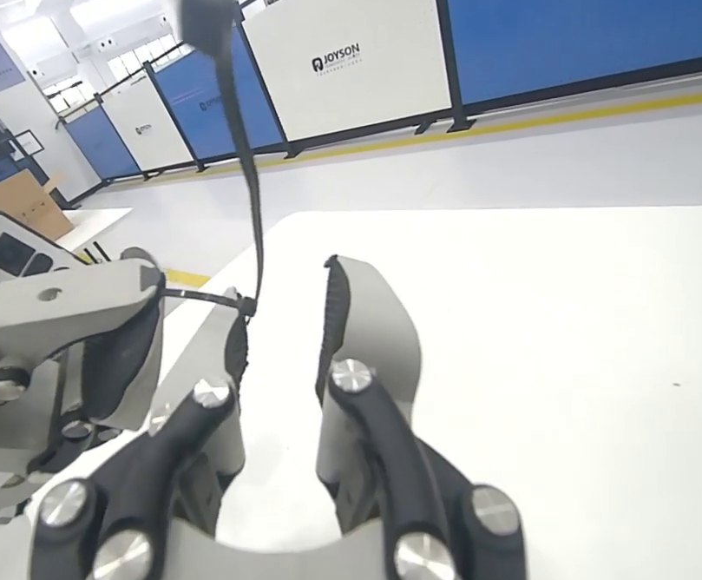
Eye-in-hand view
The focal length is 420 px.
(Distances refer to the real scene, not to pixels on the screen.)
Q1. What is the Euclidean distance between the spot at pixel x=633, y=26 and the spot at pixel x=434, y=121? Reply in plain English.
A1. The 3D distance between the spot at pixel x=633, y=26 and the spot at pixel x=434, y=121 comes to 0.93 m.

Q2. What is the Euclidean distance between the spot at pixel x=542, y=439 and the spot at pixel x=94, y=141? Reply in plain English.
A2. The 3D distance between the spot at pixel x=542, y=439 and the spot at pixel x=94, y=141 comes to 5.15 m.

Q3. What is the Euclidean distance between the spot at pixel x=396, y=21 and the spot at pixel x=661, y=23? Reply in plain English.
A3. The 3D distance between the spot at pixel x=396, y=21 and the spot at pixel x=661, y=23 comes to 1.16 m.

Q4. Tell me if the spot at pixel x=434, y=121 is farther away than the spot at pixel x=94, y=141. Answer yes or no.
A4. No

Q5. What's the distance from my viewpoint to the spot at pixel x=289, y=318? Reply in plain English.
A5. From where the picture was taken, the spot at pixel x=289, y=318 is about 0.48 m away.

